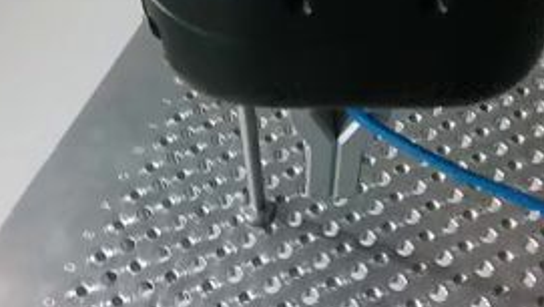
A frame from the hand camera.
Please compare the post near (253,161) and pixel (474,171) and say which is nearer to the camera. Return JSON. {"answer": "post near (253,161)"}
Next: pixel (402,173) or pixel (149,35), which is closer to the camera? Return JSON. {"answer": "pixel (402,173)"}
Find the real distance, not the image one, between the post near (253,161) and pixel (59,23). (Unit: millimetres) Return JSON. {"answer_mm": 1355}
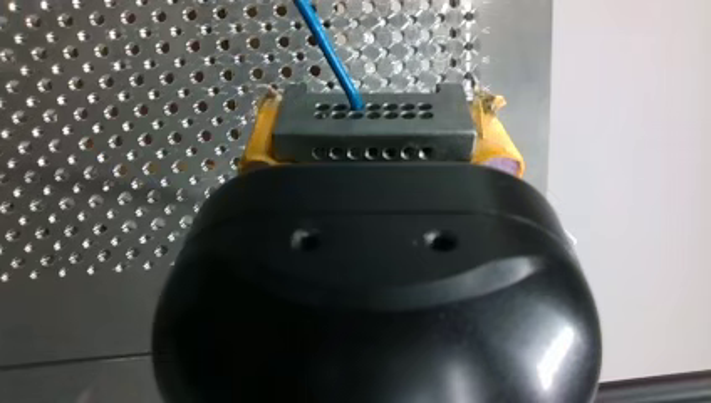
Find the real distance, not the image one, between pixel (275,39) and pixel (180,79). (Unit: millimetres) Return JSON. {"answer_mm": 73}
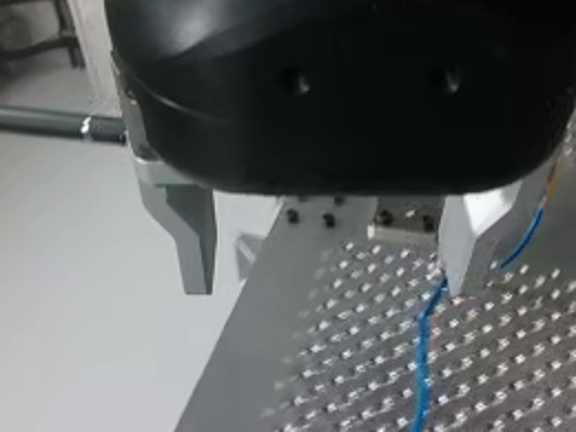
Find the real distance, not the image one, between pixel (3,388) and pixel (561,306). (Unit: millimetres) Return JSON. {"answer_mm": 1190}
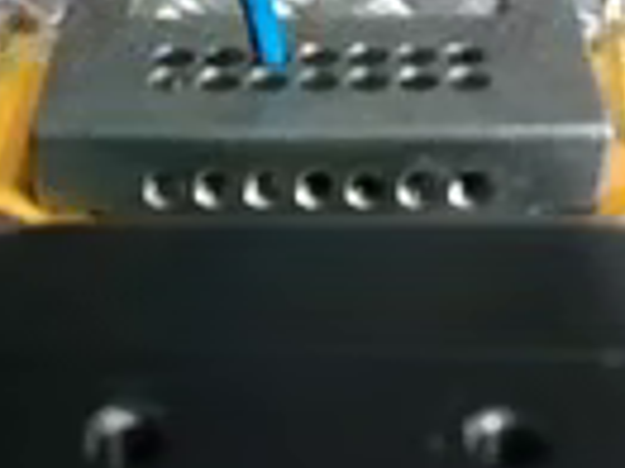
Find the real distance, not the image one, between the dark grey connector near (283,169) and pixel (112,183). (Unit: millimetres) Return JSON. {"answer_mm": 14}
